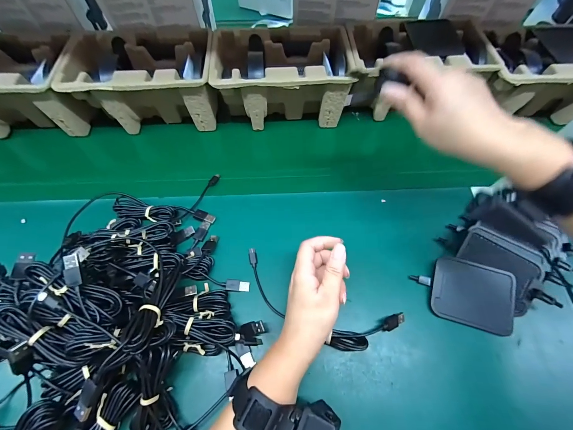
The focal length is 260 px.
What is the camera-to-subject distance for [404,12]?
665 millimetres

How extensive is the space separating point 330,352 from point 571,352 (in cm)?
28.3

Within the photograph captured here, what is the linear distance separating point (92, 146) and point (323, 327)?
1.771 feet

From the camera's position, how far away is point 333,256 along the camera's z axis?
278mm

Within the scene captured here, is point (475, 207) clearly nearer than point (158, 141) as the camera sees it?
Yes

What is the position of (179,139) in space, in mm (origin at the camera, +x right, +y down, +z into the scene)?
(-203, -144, 499)

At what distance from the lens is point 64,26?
1.504 ft

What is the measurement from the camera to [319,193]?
416mm

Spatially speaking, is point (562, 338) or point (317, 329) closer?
point (317, 329)

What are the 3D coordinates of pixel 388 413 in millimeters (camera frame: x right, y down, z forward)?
(111, 217, 286)

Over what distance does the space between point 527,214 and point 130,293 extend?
0.410 m

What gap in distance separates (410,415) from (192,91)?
51.0 cm

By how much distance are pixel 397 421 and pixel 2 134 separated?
74.4cm

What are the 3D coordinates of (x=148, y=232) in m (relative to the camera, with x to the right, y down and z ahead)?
(-0.182, 0.023, 0.346)

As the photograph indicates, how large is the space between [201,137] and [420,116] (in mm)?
380

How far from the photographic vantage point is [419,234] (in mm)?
396

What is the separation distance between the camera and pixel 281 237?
0.403 metres

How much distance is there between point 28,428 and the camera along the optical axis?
236mm

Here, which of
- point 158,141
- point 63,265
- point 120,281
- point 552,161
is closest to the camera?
point 552,161

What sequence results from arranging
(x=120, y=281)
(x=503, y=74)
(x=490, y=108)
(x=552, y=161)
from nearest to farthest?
(x=552, y=161)
(x=490, y=108)
(x=120, y=281)
(x=503, y=74)

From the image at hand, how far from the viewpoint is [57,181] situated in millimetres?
548

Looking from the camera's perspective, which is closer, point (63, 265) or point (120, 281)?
point (63, 265)

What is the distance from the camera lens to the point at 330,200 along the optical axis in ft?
1.363
